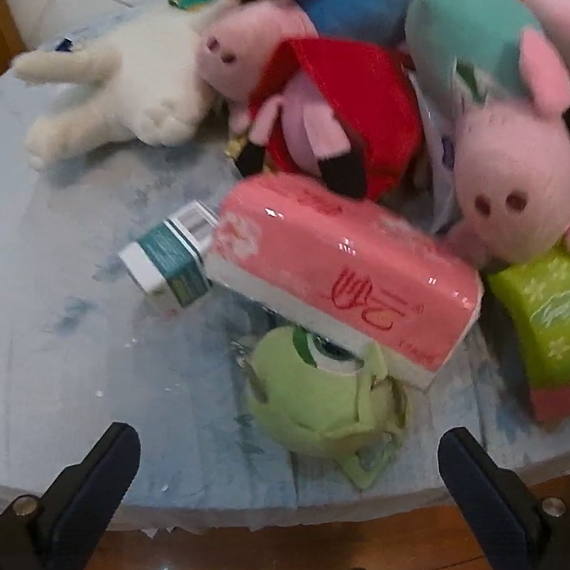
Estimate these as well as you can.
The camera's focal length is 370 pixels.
Is the list [the white plush at [130, 85], the pink tissue pack] already sorted by image x from largest to smallest, with x growing rightward? Format: JSON Answer: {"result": "no"}
A hand reaching in from which edge of the photo is more likely to knock the small box at [172, 259], left or right? Format: JSON Answer: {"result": "left"}
A lid slides in horizontally and hides the green one-eyed plush at [322, 391] only after hiding the white plush at [130, 85]. From which side of the image does it enter: right or left? Format: JSON Answer: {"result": "left"}
The small box at [172, 259] gets reached by a sideways scan starting at the image centre if the scan goes which way, right or left? Format: JSON Answer: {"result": "left"}
